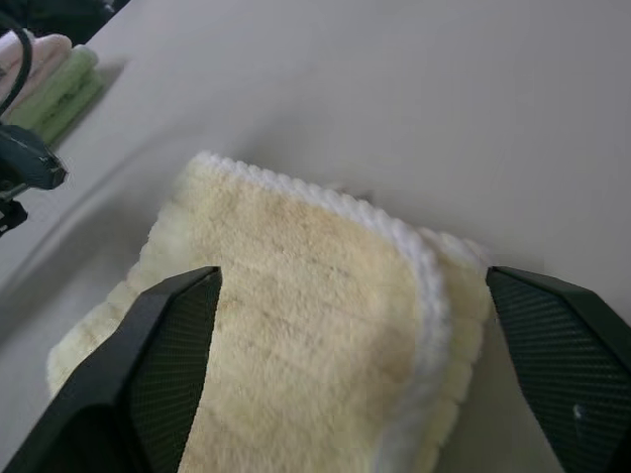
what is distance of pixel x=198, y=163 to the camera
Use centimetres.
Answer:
22.0 cm.
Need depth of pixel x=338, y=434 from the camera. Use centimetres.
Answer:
11.3 cm.
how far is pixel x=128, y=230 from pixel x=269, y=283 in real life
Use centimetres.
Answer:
14.4 cm.
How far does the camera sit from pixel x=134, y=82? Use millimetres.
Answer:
402 mm.
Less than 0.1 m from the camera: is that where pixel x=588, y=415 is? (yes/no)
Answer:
Yes.
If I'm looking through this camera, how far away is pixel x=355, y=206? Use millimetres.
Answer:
154 mm.
